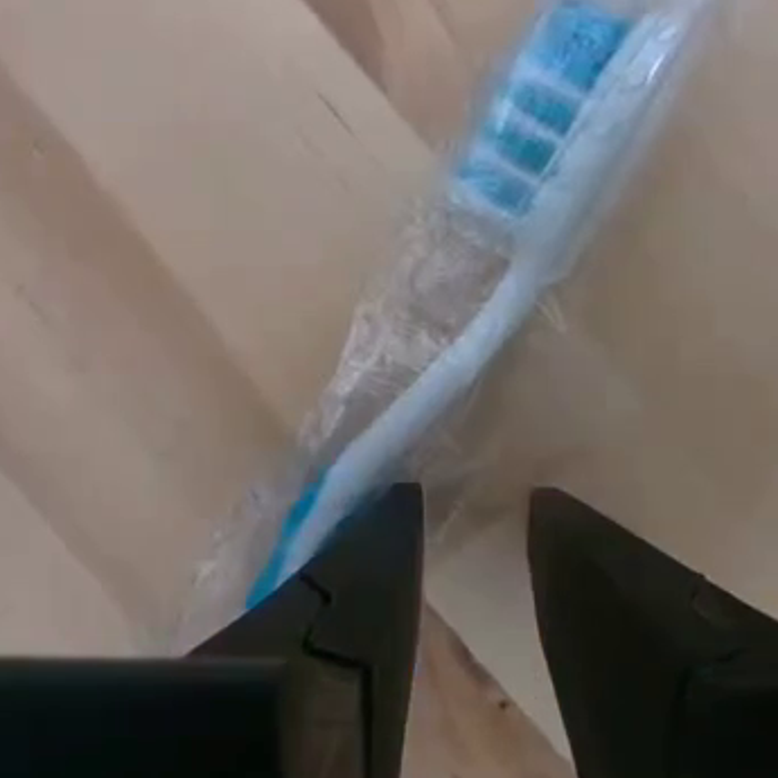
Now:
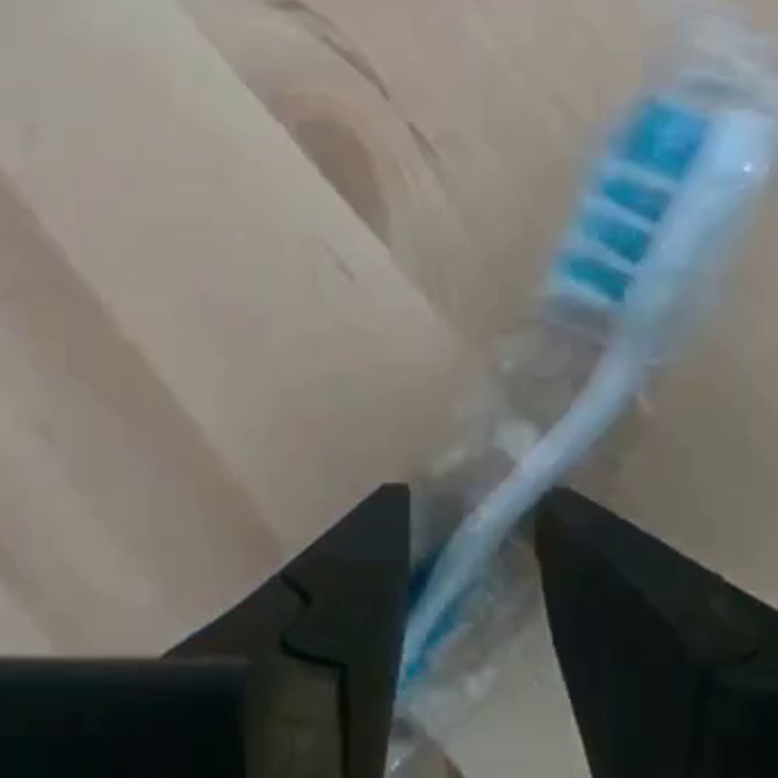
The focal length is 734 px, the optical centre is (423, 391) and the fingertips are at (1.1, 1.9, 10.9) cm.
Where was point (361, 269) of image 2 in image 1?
[354, 116]
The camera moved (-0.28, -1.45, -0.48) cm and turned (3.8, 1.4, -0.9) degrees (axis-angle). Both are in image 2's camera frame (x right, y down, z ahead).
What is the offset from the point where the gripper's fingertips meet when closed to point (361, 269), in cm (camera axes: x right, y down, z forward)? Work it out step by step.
In image 1: (354, 116)
Lens distortion: small
Corrected for the turn = (354, 116) rotated by (-3.8, -1.4, 0.9) degrees = (341, 168)
Parallax in y = 168 - 269 = -101 px
Pixels from centre = 168 - 391 = -223 px
Depth = (focal length * move down - pixels from centre * move ahead) / parallax = (734 * (-1.45) - (-223) * (-0.48)) / (-101) = (-1064.3 - 107.04) / (-101) = -1171.34 / (-101) = 11.6 cm
Right of the camera = (x - centre x) * depth / focal length = (361 - 423) * 11.6 / 734 = -1.0 cm
Down from the camera = (y - centre y) * depth / focal length = (269 - 391) * 11.6 / 734 = -1.9 cm
Offset = (right, down, depth) - fingertips = (-1.0, -1.9, 11.6) - (1.1, 1.9, 10.9) = (-2.1, -3.8, 0.7) cm
Between the fingers? no
